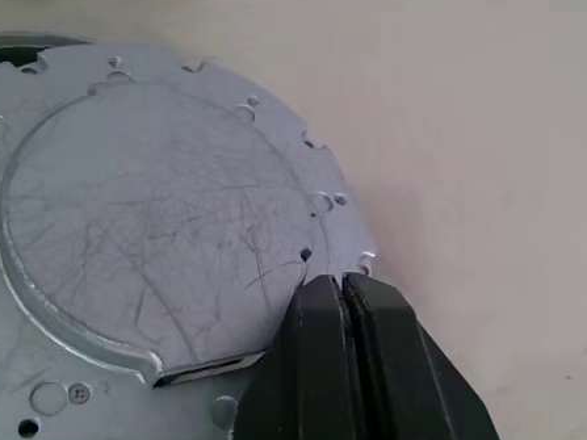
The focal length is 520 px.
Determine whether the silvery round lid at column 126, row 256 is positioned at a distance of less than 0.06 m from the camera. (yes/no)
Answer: No.
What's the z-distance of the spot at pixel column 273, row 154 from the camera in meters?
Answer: 0.113
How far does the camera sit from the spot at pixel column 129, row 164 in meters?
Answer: 0.100
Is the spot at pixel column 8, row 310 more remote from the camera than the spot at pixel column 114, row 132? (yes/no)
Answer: No.
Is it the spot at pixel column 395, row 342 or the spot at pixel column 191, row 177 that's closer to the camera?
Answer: spot at pixel column 395, row 342
